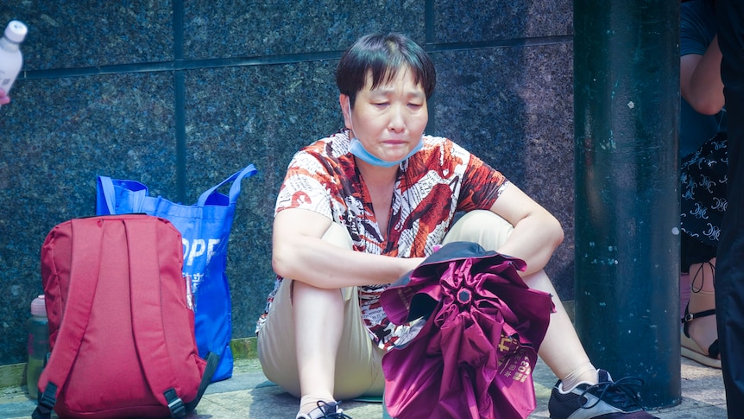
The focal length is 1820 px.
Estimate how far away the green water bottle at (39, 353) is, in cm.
639.1
